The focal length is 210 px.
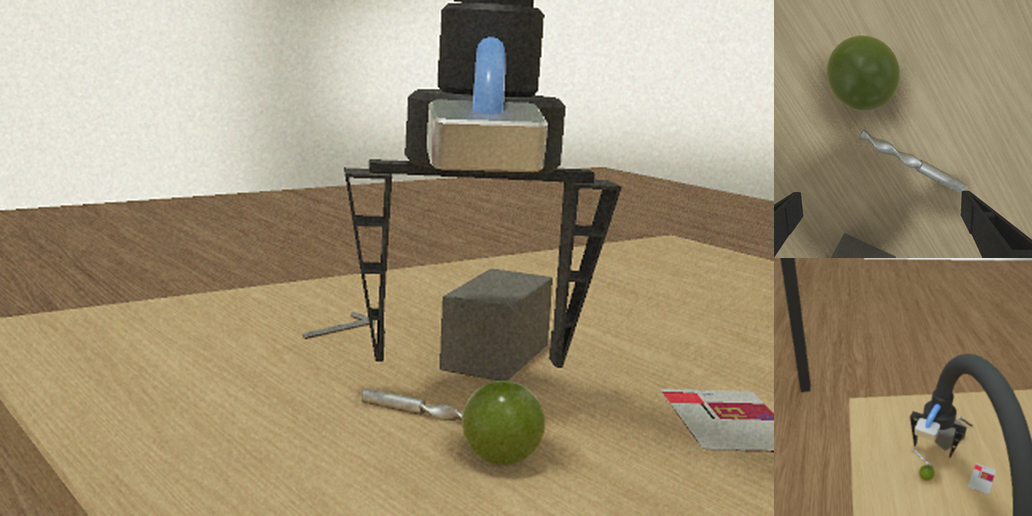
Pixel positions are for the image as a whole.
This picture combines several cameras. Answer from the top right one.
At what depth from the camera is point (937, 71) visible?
0.139 metres

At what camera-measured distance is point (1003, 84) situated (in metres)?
0.143

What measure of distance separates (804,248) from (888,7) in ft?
0.579

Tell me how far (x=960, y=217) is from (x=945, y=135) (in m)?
0.063

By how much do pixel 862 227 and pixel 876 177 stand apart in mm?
40

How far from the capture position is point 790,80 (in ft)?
0.443

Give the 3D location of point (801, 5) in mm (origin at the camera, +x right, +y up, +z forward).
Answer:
(-62, 76, 128)

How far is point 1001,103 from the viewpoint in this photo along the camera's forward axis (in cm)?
14.5

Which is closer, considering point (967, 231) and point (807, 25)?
point (807, 25)

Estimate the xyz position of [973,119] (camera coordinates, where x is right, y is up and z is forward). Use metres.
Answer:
(0.047, 0.006, 0.146)

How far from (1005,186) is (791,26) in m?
0.178

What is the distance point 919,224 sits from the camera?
15.6 centimetres

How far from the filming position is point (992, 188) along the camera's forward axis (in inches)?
6.09

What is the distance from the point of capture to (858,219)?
0.153 meters

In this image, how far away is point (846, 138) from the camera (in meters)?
0.143

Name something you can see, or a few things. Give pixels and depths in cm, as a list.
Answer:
- ball (863, 72): 9.8 cm
